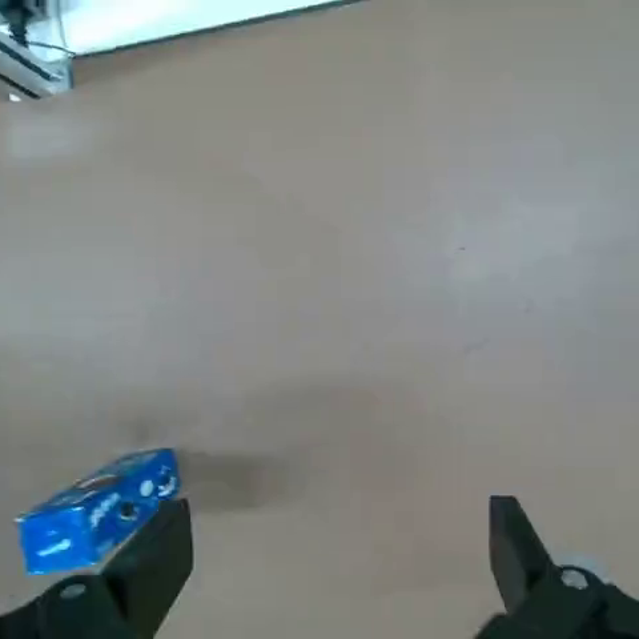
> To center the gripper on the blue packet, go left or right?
It's left for the blue packet.
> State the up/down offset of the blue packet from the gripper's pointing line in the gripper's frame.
Moving 153 mm down aligns it.
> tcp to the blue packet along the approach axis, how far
272 mm more.
